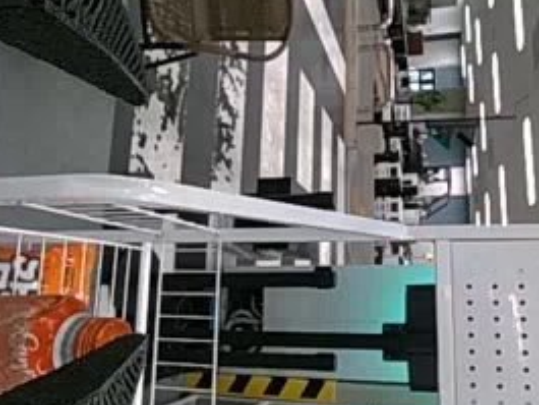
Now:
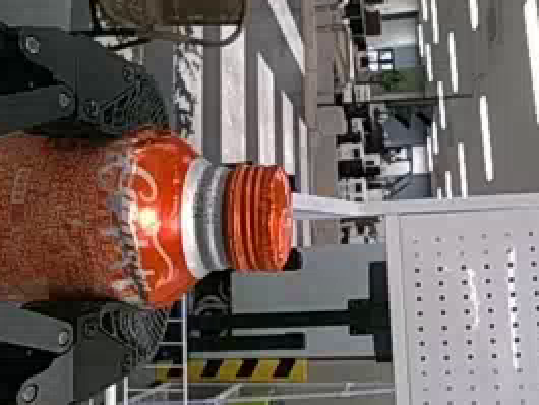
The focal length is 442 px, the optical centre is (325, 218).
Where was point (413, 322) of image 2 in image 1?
[464, 358]
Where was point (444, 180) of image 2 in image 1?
[483, 202]
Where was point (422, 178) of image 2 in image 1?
[460, 199]
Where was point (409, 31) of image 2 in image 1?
[452, 52]
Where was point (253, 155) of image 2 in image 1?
[291, 171]
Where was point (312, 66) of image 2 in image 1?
[353, 84]
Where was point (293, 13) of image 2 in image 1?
[337, 32]
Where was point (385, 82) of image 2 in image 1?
[425, 102]
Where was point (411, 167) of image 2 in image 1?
[449, 188]
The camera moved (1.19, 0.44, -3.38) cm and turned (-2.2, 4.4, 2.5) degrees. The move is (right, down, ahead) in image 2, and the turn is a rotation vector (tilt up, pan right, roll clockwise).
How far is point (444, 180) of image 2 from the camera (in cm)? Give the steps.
Match in image 1: (483, 202)
Lens distortion: small
Without the rotation = (483, 202) rotated by (2.2, -4.4, -2.5) degrees = (445, 180)
Disparity in x = 445 - 444 = 1 px, too small to triangulate
Depth: about 865.2 cm
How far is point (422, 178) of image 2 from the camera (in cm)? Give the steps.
Match in image 1: (460, 199)
Lens distortion: small
Without the rotation = (460, 199) rotated by (2.2, -4.4, -2.5) degrees = (423, 177)
Disparity in x = 423 - 422 = 1 px, too small to triangulate
Depth: about 896.8 cm
